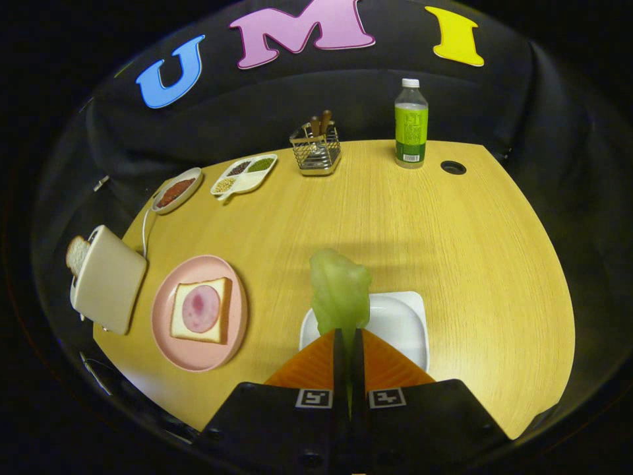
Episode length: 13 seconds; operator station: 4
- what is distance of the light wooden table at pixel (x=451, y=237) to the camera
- ~26.6 centimetres
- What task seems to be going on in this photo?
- Making a sandwich
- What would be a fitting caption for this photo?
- A gripper holds a pale green leaf over a wooden table set with sandwich ingredients.
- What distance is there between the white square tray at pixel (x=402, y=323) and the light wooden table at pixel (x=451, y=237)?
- ~16.1 centimetres
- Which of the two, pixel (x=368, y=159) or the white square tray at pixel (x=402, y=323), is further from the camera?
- Pixel (x=368, y=159)
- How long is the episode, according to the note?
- The episode is 13 seconds long.
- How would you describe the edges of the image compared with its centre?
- Dark and curved, fisheye-style
